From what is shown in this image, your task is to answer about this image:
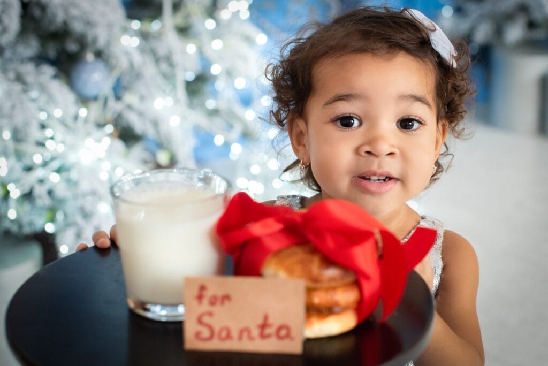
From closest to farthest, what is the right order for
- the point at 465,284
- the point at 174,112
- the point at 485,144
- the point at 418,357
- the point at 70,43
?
the point at 418,357
the point at 465,284
the point at 70,43
the point at 174,112
the point at 485,144

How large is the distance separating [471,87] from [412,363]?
712 mm

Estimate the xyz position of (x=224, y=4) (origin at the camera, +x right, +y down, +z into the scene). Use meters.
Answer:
(-0.21, -0.77, 2.65)

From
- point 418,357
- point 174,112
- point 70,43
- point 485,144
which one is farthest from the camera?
point 485,144

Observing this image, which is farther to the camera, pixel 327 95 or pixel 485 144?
pixel 485 144

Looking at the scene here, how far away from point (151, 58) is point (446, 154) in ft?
4.50

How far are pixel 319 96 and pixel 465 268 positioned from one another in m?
0.43

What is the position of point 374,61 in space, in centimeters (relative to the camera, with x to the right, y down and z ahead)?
(18, -22, 110)

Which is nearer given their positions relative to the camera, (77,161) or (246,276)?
(246,276)

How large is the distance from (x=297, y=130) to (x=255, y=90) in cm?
154

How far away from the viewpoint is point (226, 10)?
2.64 metres

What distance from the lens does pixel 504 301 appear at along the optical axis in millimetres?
2396

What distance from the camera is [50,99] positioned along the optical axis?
6.73 ft

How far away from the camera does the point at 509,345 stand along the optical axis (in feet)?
6.98

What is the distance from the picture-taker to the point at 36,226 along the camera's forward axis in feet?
6.77

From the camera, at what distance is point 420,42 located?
119 centimetres

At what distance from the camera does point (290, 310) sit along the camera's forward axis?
0.61 m

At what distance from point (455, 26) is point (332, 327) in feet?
13.8

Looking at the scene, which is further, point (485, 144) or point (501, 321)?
point (485, 144)

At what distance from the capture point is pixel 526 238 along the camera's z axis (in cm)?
284

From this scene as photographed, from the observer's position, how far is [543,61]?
13.7 feet

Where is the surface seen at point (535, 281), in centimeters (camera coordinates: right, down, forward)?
(107, 40, 251)

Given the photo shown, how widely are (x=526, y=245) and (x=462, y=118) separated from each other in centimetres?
159
